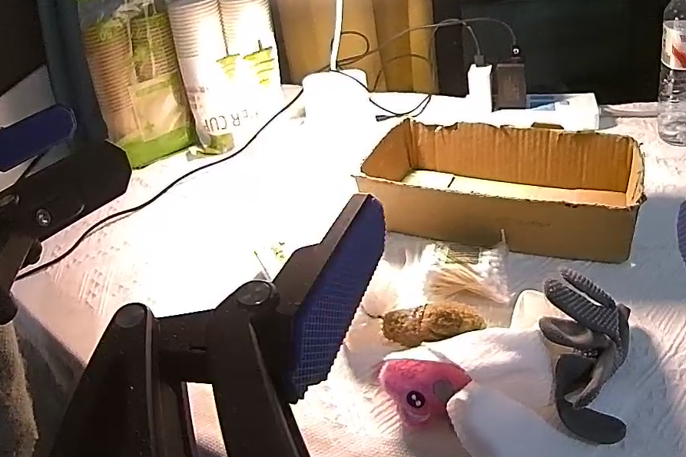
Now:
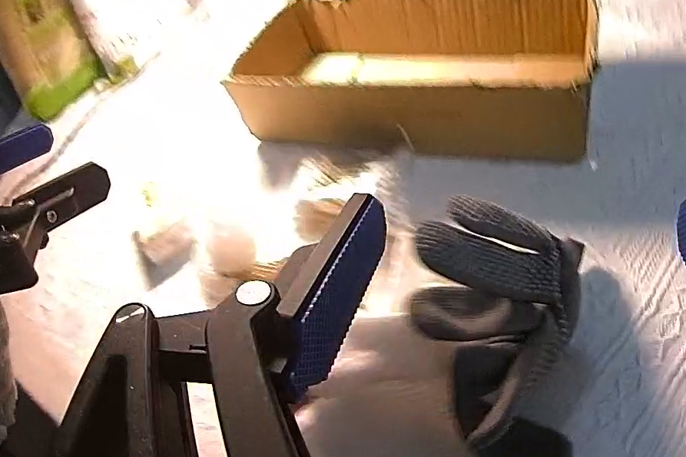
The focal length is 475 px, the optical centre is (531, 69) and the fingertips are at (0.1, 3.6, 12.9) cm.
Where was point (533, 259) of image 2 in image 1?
[604, 310]
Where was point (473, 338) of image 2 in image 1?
[575, 347]
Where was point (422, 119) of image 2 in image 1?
[519, 225]
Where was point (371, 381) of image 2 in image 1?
[508, 371]
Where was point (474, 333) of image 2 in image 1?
[575, 344]
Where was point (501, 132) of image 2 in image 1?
[572, 238]
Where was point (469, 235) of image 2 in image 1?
[573, 290]
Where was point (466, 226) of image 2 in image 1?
[571, 283]
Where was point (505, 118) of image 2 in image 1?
[577, 228]
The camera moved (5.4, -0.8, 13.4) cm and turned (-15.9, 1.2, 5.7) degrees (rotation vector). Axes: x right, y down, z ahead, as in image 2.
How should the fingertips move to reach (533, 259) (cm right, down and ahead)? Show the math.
In image 1: (604, 310)
Lens distortion: too large to triangulate
Depth ≈ 18.7 cm
Right of the camera ≈ 0.1 cm
Down from the camera ≈ 7.9 cm
From the fingertips = (right, down, depth) − fingertips = (0.1, 7.9, 18.7) − (0.1, 3.6, 12.9) = (0.0, 4.3, 5.8) cm
Between the fingers? no
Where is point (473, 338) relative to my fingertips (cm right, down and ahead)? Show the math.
In image 1: (575, 347)
Lens distortion: too large to triangulate
Depth ≈ 15.0 cm
Right of the camera ≈ -2.1 cm
Down from the camera ≈ 9.7 cm
From the fingertips = (right, down, depth) − fingertips = (-2.1, 9.7, 15.0) − (0.1, 3.6, 12.9) = (-2.2, 6.1, 2.1) cm
Between the fingers? no
